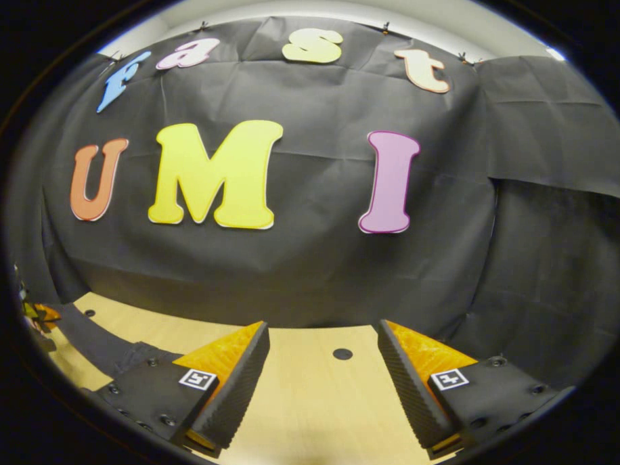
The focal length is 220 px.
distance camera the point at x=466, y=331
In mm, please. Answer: about 634 mm
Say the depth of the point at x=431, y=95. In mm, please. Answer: about 519 mm
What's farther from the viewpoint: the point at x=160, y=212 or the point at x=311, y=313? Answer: the point at x=311, y=313
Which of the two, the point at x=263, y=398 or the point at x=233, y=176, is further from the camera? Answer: the point at x=233, y=176
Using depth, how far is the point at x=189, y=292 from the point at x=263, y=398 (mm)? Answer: about 438 mm
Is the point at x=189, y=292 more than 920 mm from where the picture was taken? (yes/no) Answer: no
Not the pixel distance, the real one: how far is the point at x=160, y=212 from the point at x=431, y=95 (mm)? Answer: about 967 mm
